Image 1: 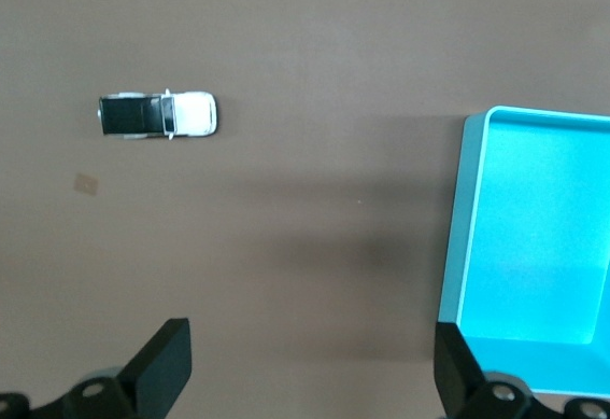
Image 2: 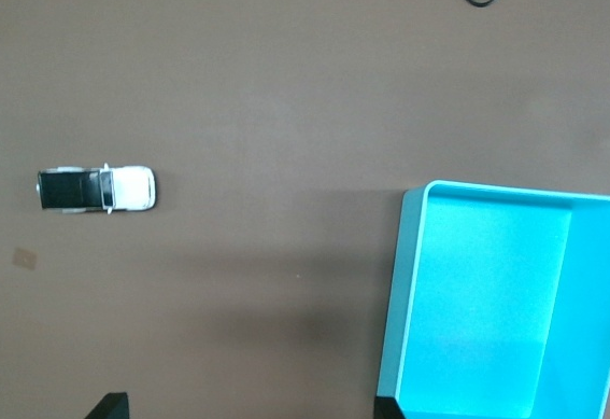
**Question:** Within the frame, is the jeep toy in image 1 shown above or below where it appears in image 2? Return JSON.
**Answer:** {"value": "above"}

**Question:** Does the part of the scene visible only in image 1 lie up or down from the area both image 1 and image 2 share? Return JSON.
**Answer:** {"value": "down"}

